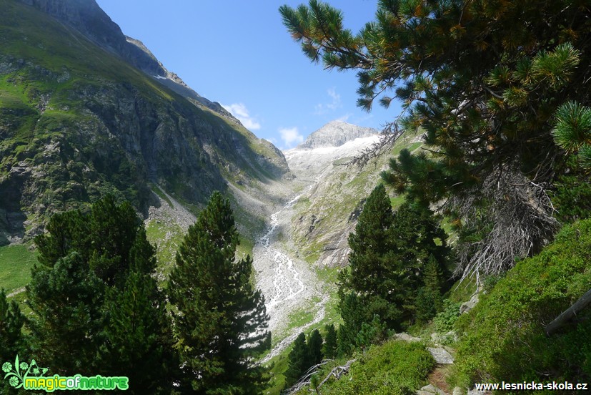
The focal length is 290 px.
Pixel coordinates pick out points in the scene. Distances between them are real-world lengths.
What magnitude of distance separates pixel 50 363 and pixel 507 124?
1746 centimetres

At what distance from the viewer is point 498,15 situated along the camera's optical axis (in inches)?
209

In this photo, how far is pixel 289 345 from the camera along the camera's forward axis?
135ft

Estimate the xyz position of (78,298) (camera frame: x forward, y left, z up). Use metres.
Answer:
(12.68, 9.57, -4.47)

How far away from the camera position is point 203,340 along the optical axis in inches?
696

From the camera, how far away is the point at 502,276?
12.5m

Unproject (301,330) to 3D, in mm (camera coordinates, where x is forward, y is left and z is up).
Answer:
(44812, -1004, -20812)

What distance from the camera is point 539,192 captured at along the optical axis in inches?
366

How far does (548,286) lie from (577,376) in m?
3.77

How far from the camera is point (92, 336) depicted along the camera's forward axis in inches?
495

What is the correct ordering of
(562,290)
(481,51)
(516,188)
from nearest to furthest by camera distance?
(481,51), (562,290), (516,188)

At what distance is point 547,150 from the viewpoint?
664cm

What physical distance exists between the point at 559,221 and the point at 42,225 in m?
88.3

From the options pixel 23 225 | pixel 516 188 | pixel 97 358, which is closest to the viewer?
pixel 516 188

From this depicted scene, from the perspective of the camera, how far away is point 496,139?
21.0 ft

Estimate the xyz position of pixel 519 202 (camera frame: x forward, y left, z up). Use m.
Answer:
(10.59, -8.25, -0.17)

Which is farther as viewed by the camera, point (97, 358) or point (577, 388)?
point (97, 358)

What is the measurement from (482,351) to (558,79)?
277 inches

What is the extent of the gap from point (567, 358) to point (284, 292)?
62.8m

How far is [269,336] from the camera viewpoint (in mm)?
21781

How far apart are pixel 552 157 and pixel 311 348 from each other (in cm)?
2548

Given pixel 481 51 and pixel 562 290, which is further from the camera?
pixel 562 290

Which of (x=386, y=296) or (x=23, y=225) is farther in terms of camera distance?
(x=23, y=225)
